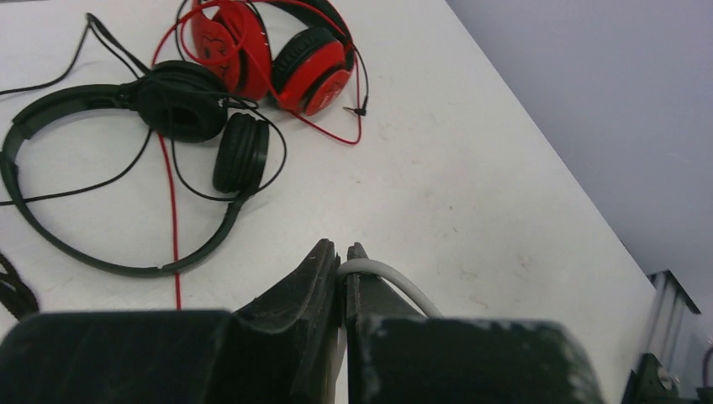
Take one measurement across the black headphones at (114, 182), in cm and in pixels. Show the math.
True size ≈ 16.5 cm
Endpoints: (56, 246), (214, 75)
Apparent size = √((214 - 56)² + (246 - 75)²) = 233 px
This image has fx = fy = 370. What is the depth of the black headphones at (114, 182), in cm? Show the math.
Distance = focal length · true size / apparent size = 370 · 16.5 / 233 = 26.2 cm
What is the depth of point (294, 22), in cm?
43.8
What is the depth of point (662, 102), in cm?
56.5
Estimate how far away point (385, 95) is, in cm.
48.0
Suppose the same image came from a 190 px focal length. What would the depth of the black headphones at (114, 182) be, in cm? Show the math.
Distance = focal length · true size / apparent size = 190 · 16.5 / 233 = 13.5 cm
